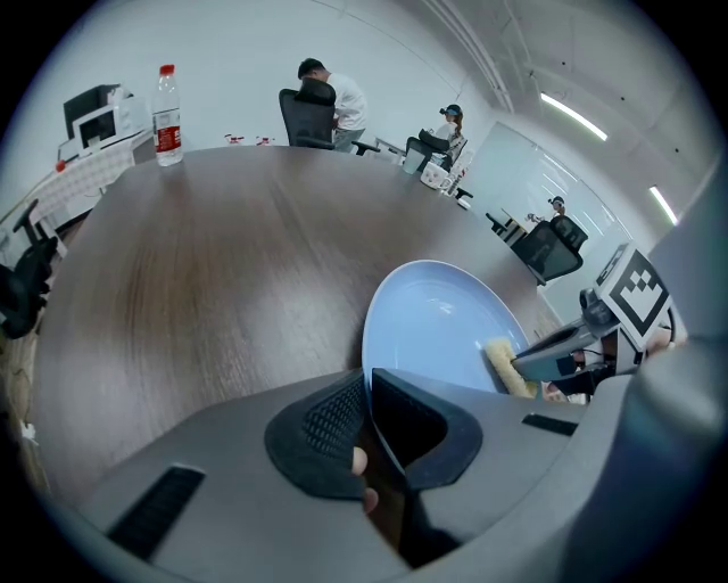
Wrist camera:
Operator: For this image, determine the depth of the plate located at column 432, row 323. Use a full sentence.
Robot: From the viewpoint of this photo, the plate located at column 432, row 323 is 0.175 meters away.
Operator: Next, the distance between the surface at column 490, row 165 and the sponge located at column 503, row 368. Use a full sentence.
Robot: The surface at column 490, row 165 and the sponge located at column 503, row 368 are 5.094 meters apart.
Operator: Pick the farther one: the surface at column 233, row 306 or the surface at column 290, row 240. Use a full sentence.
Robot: Of the surface at column 233, row 306 and the surface at column 290, row 240, the more remote from the camera is the surface at column 290, row 240.
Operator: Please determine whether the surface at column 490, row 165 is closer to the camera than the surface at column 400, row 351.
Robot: No
